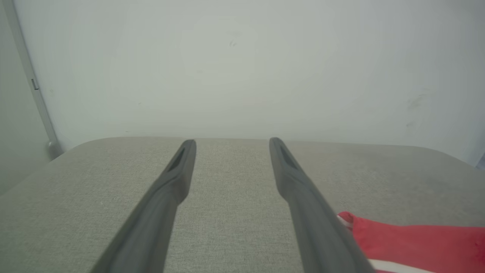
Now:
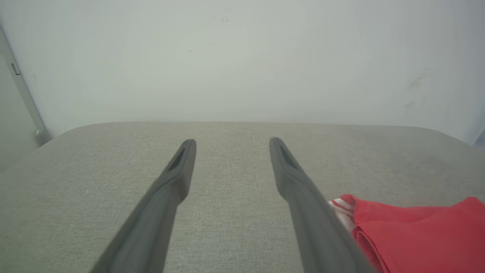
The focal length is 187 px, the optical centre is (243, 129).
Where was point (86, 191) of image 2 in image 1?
[100, 203]
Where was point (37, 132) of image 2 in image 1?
[49, 143]
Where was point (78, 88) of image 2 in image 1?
[92, 104]
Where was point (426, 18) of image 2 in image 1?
[422, 43]
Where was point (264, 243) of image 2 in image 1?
[266, 257]
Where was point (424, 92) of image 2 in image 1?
[424, 112]
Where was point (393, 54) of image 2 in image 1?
[391, 77]
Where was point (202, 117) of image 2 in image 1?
[208, 133]
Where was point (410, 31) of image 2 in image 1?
[407, 55]
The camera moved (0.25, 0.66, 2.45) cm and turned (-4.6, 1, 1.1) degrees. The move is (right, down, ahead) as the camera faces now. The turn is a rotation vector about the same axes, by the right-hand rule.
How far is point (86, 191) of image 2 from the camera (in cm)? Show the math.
In image 1: (100, 203)
Lens distortion: too large to triangulate
Estimated depth ~ 25.8 cm
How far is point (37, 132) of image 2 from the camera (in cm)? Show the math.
In image 1: (49, 143)
Lens distortion: too large to triangulate
Estimated depth ~ 63.6 cm
